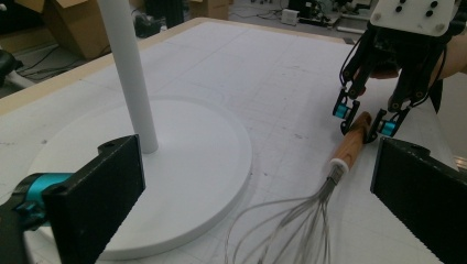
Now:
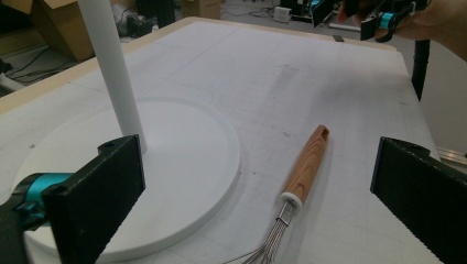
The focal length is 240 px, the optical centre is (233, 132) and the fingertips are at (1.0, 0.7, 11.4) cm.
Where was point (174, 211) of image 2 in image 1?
[183, 211]
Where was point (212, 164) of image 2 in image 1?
[222, 164]
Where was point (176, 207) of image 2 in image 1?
[185, 207]
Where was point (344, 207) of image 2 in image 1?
[358, 211]
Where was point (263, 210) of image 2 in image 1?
[275, 211]
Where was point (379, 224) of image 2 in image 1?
[395, 230]
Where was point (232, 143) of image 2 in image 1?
[244, 143]
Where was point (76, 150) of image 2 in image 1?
[88, 146]
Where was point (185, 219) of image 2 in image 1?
[195, 219]
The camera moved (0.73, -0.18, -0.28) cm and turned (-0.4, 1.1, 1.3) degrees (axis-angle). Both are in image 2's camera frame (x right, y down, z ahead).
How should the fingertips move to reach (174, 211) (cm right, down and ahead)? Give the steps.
Same point in image 1: (183, 211)
Lens distortion: small
Without the rotation = (183, 211) rotated by (0.4, -1.1, -1.3) degrees = (180, 211)
Shift in x = 180 - 174 = 6 px, too small to triangulate
Depth by eye ≈ 18.8 cm
Right of the camera = (x - centre x) × depth / focal length = (174 - 233) × 18.8 / 240 = -4.6 cm
Down from the camera = (y - centre y) × depth / focal length = (211 - 132) × 18.8 / 240 = 6.2 cm
From the fingertips = (right, down, depth) - fingertips = (-4.6, 6.2, 18.8) - (1.0, 0.7, 11.4) = (-5.6, 5.5, 7.4) cm
Would closing now pinch that exact spot? no
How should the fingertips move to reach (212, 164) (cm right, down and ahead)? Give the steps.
Same point in image 1: (222, 164)
Lens distortion: small
Without the rotation = (222, 164) rotated by (0.4, -1.1, -1.3) degrees = (218, 163)
Shift in x = 218 - 212 = 6 px, too small to triangulate
Depth by eye ≈ 23.0 cm
Right of the camera = (x - centre x) × depth / focal length = (212 - 233) × 23.0 / 240 = -2.0 cm
Down from the camera = (y - centre y) × depth / focal length = (164 - 132) × 23.0 / 240 = 3.1 cm
From the fingertips = (right, down, depth) - fingertips = (-2.0, 3.1, 23.0) - (1.0, 0.7, 11.4) = (-3.0, 2.4, 11.6) cm
Would closing now pinch that exact spot? no
